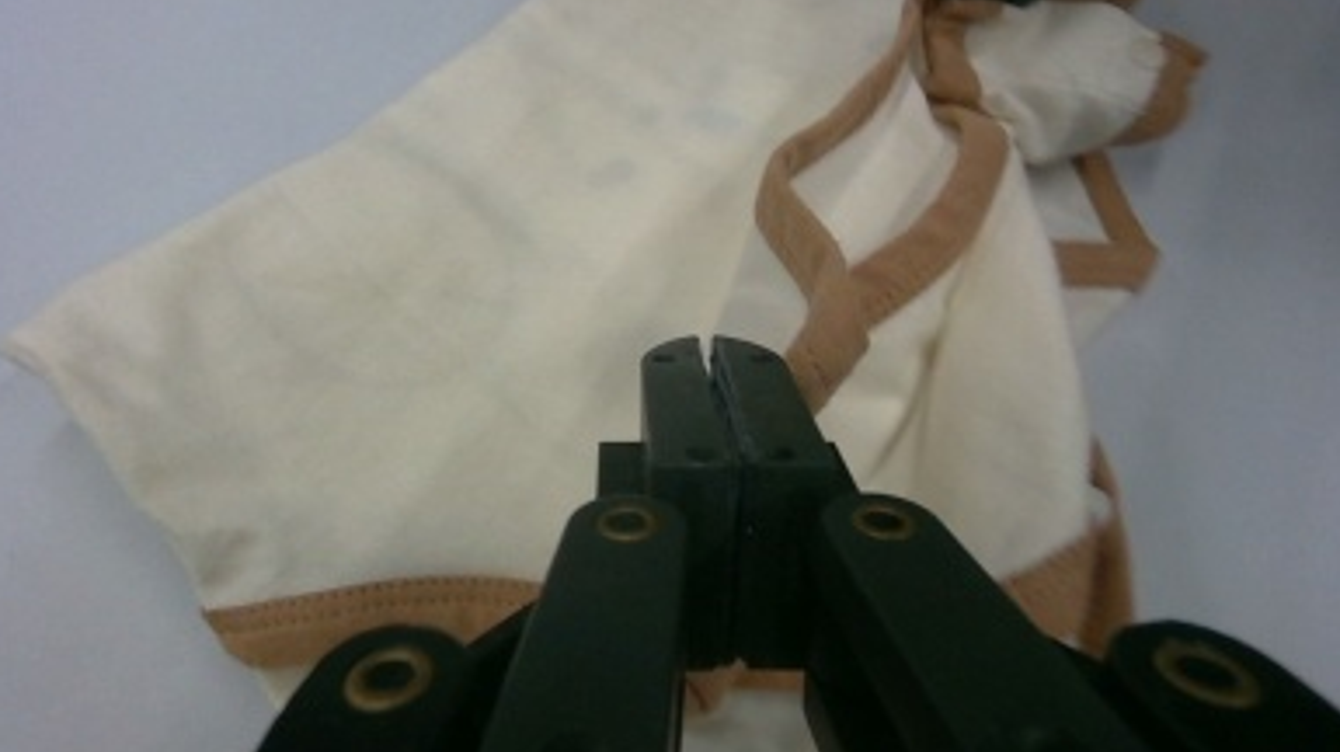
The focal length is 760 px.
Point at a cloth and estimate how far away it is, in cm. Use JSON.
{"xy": [339, 370], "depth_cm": 15.6}
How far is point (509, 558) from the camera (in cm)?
13.1
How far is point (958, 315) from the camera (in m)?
0.152
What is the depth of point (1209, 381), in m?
0.172
